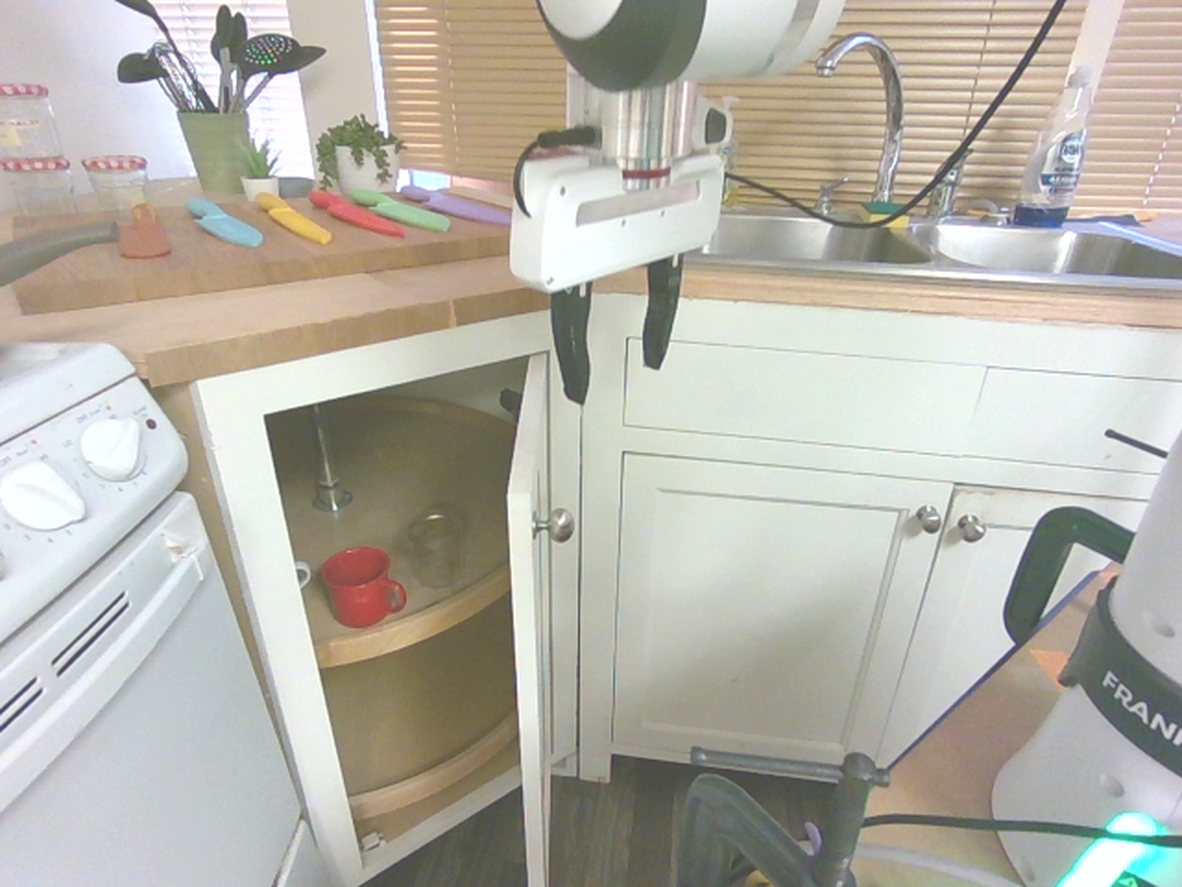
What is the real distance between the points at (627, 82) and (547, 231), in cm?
11.8
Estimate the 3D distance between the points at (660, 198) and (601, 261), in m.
0.073
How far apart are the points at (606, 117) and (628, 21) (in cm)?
13.6
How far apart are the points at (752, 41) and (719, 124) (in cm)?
15.4
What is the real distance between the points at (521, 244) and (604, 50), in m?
0.148
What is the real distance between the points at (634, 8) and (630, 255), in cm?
20.9
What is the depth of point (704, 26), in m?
0.328
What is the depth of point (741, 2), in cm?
33.2
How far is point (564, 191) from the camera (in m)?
0.442
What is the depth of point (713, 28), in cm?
33.3
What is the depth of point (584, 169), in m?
0.450
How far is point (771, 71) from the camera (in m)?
0.405
